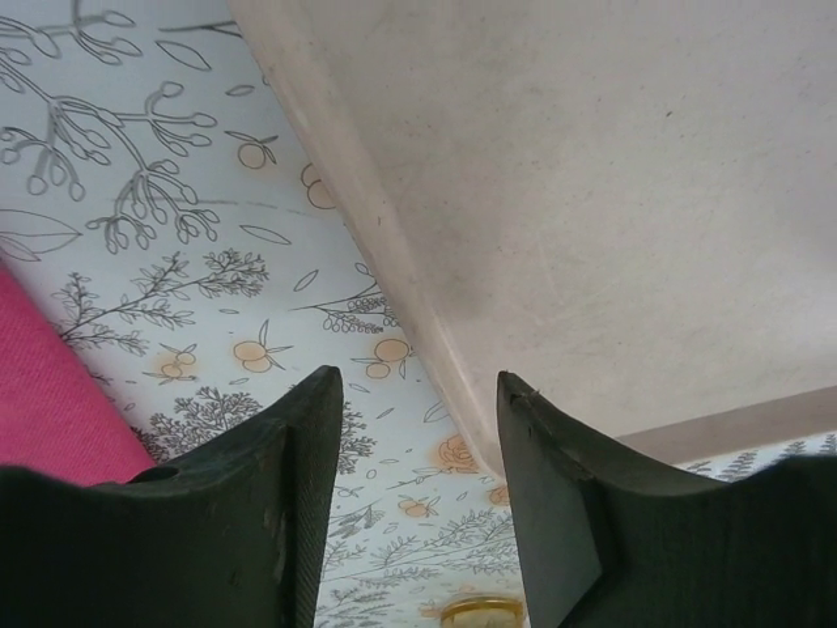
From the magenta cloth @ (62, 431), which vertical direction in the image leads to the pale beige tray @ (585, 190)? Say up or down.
up

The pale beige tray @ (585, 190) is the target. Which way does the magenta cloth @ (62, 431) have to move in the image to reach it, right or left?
right

